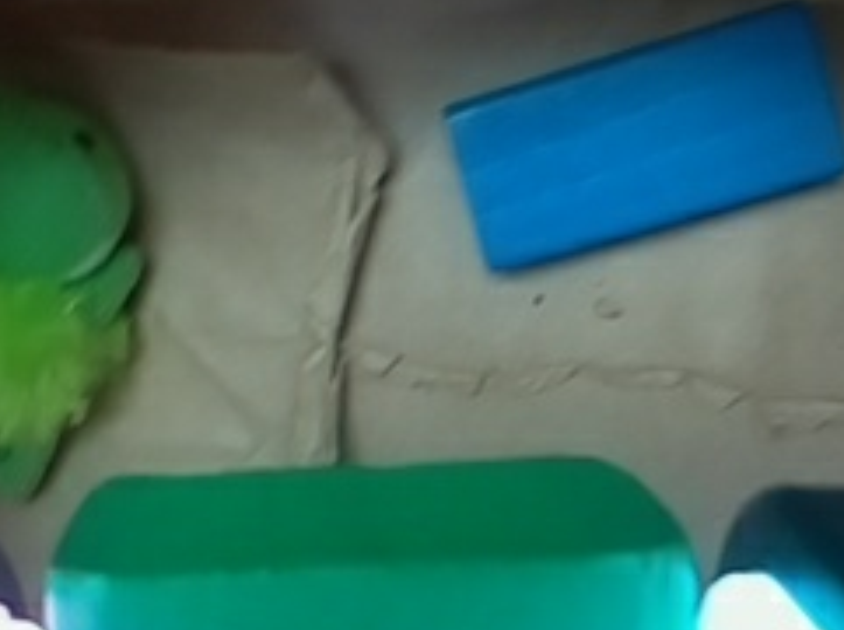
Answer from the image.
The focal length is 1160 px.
To grasp the blue rectangular block, the gripper must open about 3 cm.
End to end, the blue rectangular block spans about 6 cm.
